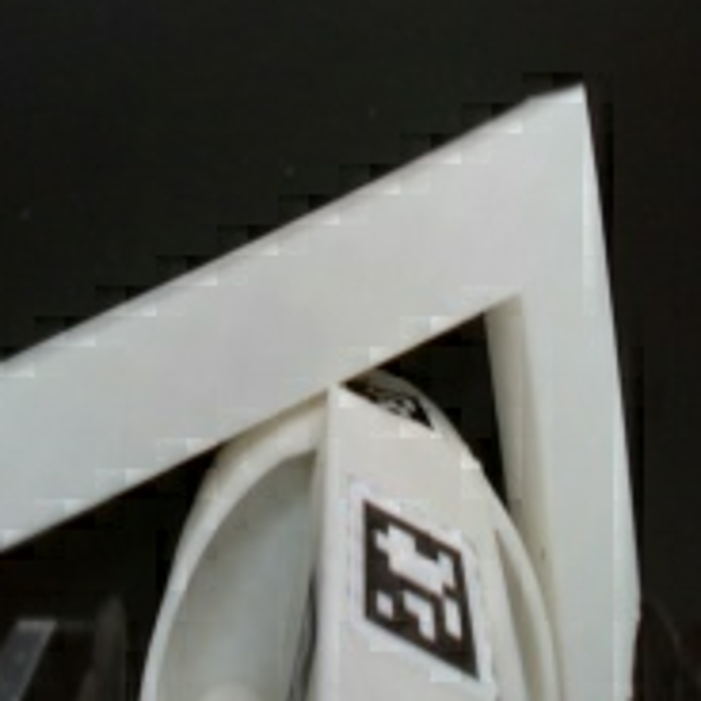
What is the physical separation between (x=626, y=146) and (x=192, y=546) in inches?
5.09

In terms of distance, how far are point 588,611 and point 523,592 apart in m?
0.018

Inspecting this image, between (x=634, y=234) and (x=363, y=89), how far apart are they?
0.080 m

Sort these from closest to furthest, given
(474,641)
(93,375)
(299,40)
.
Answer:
(474,641) < (93,375) < (299,40)

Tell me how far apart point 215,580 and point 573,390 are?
3.69 inches

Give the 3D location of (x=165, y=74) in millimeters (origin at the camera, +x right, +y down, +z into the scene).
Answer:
(-47, -39, 152)

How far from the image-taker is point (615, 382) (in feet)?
0.469

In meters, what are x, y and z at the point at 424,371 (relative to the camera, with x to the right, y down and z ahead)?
(0.021, 0.003, 0.167)

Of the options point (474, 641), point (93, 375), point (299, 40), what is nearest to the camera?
point (474, 641)

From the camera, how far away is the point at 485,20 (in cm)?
15.9

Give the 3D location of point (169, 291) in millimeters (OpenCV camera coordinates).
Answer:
(-39, -7, 130)

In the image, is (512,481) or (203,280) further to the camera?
(512,481)

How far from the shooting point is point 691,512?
0.181 m

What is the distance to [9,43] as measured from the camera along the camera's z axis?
0.483 ft

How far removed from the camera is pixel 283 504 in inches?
6.22

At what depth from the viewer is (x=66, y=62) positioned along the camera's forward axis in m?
0.149

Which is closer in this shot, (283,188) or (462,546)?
(462,546)

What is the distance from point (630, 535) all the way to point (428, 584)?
0.069 metres

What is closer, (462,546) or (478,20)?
(462,546)

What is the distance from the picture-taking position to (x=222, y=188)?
15.7 cm

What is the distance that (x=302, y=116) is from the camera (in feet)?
0.515

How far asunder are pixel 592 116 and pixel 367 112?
0.062 m

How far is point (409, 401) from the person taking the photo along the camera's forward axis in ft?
0.498
